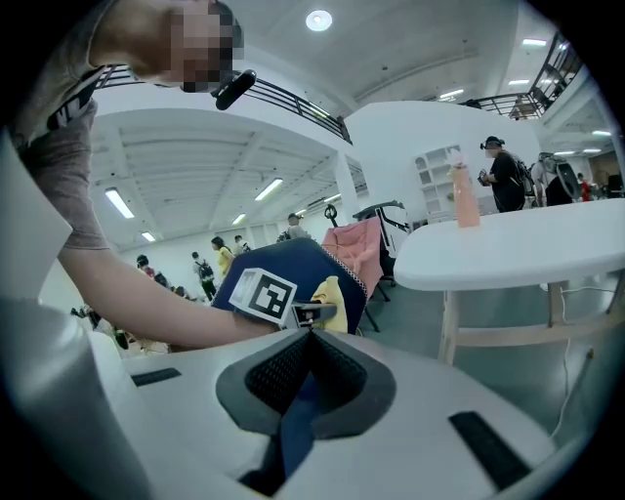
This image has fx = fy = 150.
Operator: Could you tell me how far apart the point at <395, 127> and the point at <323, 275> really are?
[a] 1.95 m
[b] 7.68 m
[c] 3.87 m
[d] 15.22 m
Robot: [c]
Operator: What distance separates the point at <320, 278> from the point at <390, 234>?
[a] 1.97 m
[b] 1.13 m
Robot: [a]
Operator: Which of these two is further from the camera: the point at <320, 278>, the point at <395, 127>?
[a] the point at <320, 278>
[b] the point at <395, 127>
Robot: [b]
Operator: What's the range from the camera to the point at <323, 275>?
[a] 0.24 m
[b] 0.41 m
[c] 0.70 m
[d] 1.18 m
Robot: [b]
